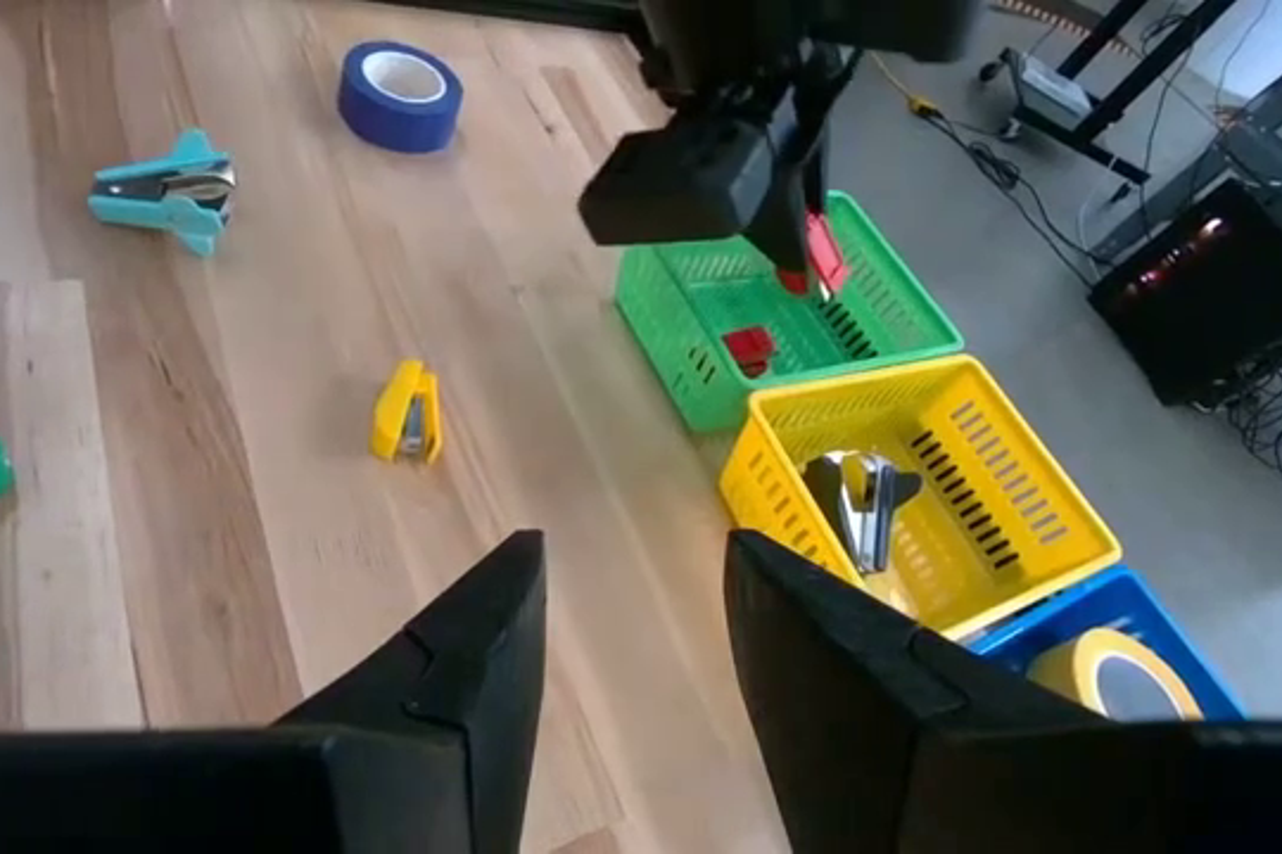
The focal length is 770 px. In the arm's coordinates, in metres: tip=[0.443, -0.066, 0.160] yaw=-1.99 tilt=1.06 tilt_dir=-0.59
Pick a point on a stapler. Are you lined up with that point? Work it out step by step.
Stapler: pixel (164, 193)
Going straight down, the gripper lands at: (447, 813)
Error right in the picture: about -0.145 m
Error up in the picture: about 0.215 m
Picture right, in the arm's axes = (cos(yaw), sin(yaw)) = (cos(-1.99), sin(-1.99)) = (-0.407, -0.913)
Picture up, in the arm's axes = (-sin(yaw), cos(yaw)) = (0.913, -0.407)
Move = error right * picture right + error up * picture up = -0.145 * (-0.407, -0.913) + 0.215 * (0.913, -0.407) = (0.255, 0.045) m
New position = tip + move = (0.443, -0.066) + (0.255, 0.045) = (0.698, -0.021) m
Distance to move = sqrt(0.255^2 + 0.045^2) = 0.259 m
Lined up (within 0.02 m)? 0.259 >= 0.02, so no
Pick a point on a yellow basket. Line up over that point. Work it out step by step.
Yellow basket: pixel (1003, 537)
Going straight down, the gripper lands at: (447, 813)
Error right in the picture: about 0.252 m
Error up in the picture: about 0.134 m
Picture right, in the arm's axes = (cos(yaw), sin(yaw)) = (cos(-1.99), sin(-1.99)) = (-0.407, -0.913)
Picture up, in the arm's axes = (-sin(yaw), cos(yaw)) = (0.913, -0.407)
Move = error right * picture right + error up * picture up = 0.252 * (-0.407, -0.913) + 0.134 * (0.913, -0.407) = (0.020, -0.285) m
New position = tip + move = (0.443, -0.066) + (0.020, -0.285) = (0.463, -0.351) m
Distance to move = sqrt(0.020^2 + (-0.285)^2) = 0.286 m
Lined up to begin with (within 0.02 m)? 0.286 >= 0.02, so no
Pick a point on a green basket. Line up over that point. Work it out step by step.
Green basket: pixel (730, 295)
Going straight down, the gripper lands at: (447, 813)
Error right in the picture: about 0.130 m
Error up in the picture: about 0.271 m
Picture right, in the arm's axes = (cos(yaw), sin(yaw)) = (cos(-1.99), sin(-1.99)) = (-0.407, -0.913)
Picture up, in the arm's axes = (-sin(yaw), cos(yaw)) = (0.913, -0.407)
Move = error right * picture right + error up * picture up = 0.130 * (-0.407, -0.913) + 0.271 * (0.913, -0.407) = (0.195, -0.229) m
New position = tip + move = (0.443, -0.066) + (0.195, -0.229) = (0.638, -0.295) m
Distance to move = sqrt(0.195^2 + (-0.229)^2) = 0.301 m
Lined up to begin with (within 0.02 m)? 0.301 >= 0.02, so no
